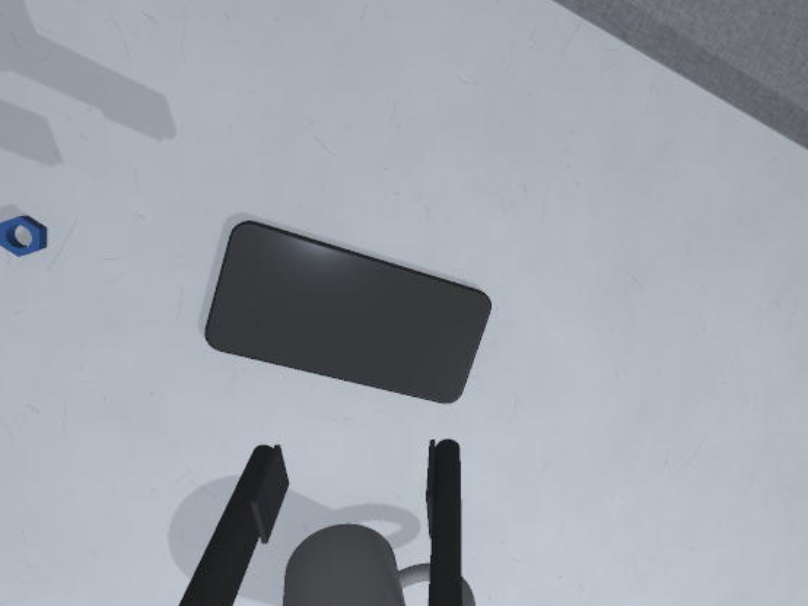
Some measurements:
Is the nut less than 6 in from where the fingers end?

no

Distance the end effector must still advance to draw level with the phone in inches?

5.6 in

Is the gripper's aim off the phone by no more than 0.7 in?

no

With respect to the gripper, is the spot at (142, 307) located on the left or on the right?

left

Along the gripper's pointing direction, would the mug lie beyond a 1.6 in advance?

yes

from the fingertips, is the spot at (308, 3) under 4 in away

no

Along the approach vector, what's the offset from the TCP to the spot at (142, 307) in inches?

5.0 in

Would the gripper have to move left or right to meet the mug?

left

